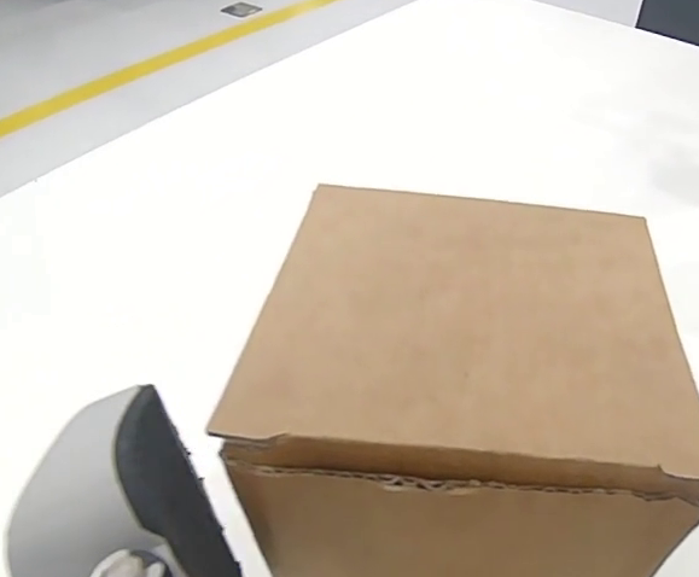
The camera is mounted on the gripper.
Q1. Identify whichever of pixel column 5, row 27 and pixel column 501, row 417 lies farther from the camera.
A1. Pixel column 5, row 27 is farther.

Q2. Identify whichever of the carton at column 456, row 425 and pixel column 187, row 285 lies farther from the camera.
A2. Pixel column 187, row 285 is farther.

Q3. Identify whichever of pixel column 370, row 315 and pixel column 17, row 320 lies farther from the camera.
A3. Pixel column 17, row 320 is farther.

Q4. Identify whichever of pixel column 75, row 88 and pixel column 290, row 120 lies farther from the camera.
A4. Pixel column 75, row 88 is farther.

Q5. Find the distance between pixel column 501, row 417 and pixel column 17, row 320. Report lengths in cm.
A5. My estimate is 21.7cm.

